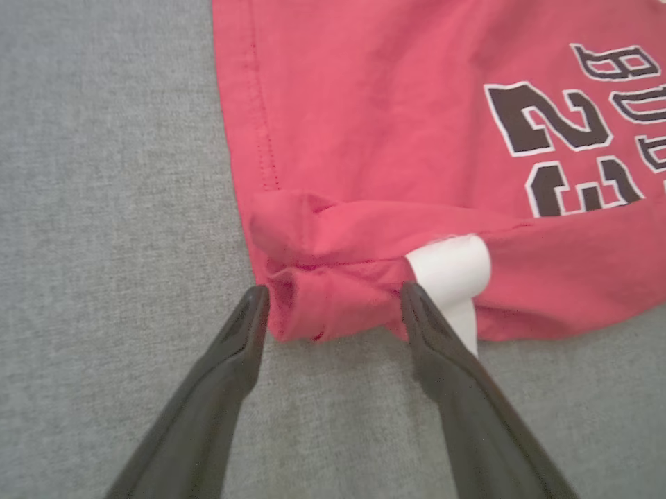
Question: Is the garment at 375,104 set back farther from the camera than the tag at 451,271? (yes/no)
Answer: Yes.

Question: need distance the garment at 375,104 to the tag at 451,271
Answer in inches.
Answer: ~3.5 inches.

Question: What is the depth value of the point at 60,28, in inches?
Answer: ~5.5 inches.

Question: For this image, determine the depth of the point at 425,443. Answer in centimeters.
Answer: ~12.6 centimeters.

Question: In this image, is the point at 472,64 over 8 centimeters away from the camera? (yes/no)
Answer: Yes.

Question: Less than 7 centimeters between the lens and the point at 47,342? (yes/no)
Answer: No.

